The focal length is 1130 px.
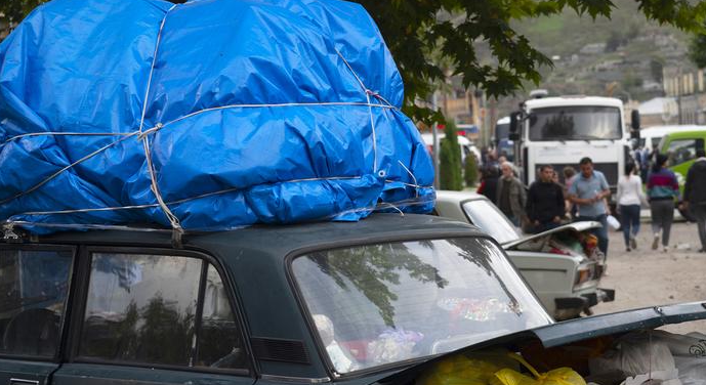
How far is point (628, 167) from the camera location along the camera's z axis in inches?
796

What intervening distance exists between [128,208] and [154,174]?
20 centimetres

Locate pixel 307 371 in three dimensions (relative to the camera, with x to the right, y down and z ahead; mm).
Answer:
(-156, 619, 3924)

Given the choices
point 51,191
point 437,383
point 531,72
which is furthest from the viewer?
point 531,72

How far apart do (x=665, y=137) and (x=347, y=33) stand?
28.5 m

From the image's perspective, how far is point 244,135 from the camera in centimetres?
450

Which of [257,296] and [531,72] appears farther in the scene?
[531,72]

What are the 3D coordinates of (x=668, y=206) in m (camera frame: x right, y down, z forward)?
(5.75, 0.25, 20.60)

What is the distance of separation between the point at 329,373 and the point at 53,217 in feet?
5.27

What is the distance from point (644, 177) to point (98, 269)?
36837 mm

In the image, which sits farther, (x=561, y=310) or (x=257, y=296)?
(x=561, y=310)

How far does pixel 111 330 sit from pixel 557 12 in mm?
7625

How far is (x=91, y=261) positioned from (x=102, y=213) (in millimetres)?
221

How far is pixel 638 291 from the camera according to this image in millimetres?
15091

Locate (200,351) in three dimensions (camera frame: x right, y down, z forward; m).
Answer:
(-0.57, 0.60, 4.25)

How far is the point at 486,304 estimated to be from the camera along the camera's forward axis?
15.2 ft

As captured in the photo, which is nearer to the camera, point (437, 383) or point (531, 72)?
point (437, 383)

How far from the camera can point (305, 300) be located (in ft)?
13.4

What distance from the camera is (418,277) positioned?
4.49 metres

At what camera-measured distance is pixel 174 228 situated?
4.42 metres

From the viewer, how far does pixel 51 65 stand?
5034mm

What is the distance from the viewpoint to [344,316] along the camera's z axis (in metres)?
4.16

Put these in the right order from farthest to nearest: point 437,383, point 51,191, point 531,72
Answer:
1. point 531,72
2. point 51,191
3. point 437,383
